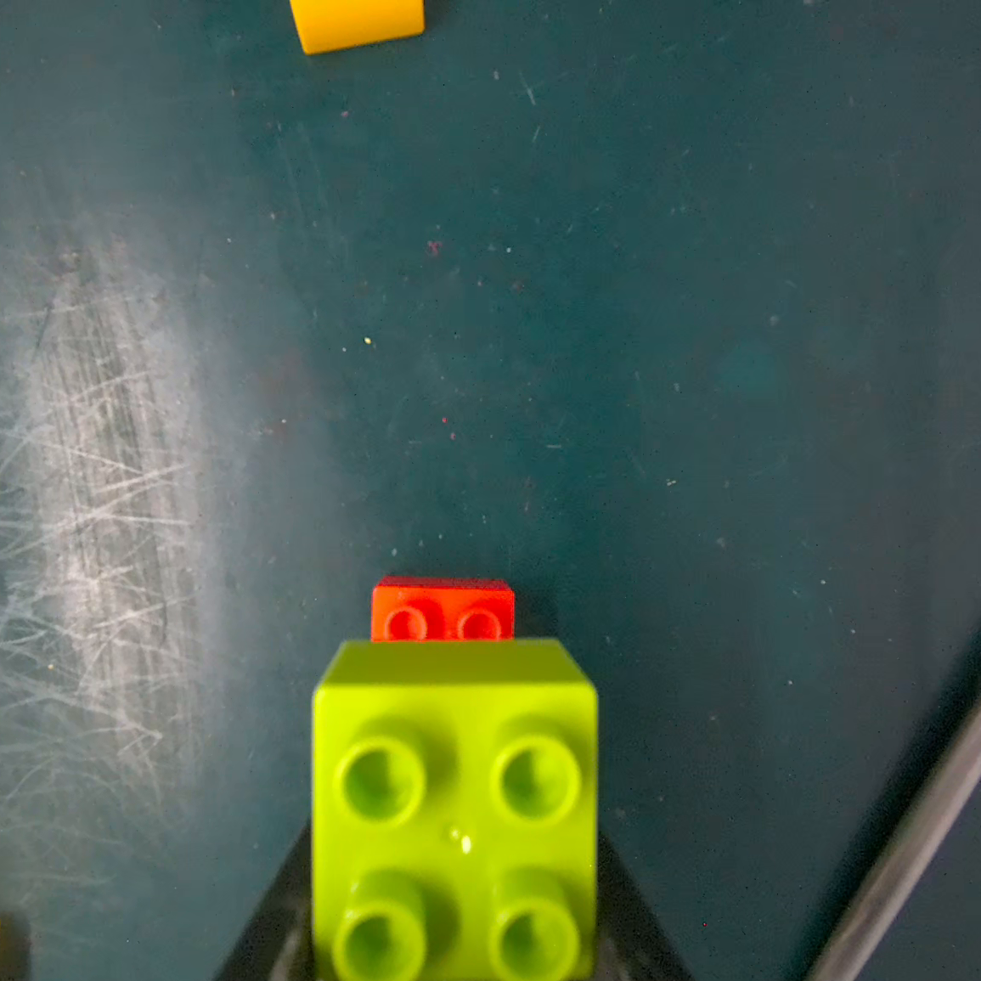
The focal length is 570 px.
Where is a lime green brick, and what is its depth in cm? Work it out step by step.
Position in the image: (453, 727)
Endpoints: (313, 818), (595, 818)
Size in pixels = 595 - 313 = 282 px
True size ≈ 3.2 cm
Distance = focal length * true size / size in pixels = 570 * 3.2 / 282 = 6.5 cm
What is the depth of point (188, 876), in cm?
14.2
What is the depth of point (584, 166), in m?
0.147
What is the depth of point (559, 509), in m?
0.146
